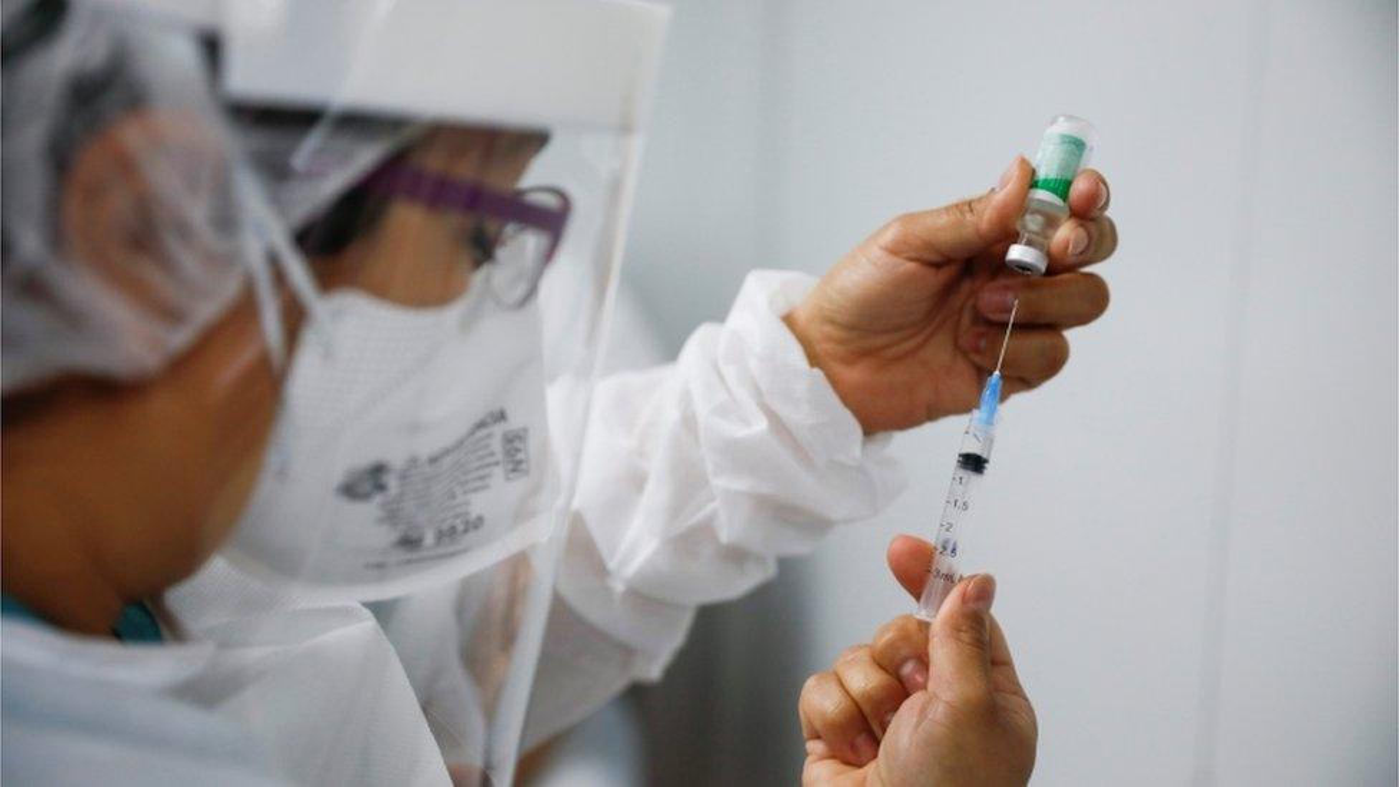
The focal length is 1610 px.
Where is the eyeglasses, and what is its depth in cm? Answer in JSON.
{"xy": [500, 227], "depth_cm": 45.8}
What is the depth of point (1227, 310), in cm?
58.1
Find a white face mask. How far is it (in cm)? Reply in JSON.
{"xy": [402, 449], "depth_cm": 45.9}
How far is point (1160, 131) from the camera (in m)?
0.59
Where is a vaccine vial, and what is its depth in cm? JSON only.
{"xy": [1051, 191], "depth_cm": 52.7}
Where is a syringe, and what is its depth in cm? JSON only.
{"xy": [963, 490], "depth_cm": 55.4}
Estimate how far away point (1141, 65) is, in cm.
60.1
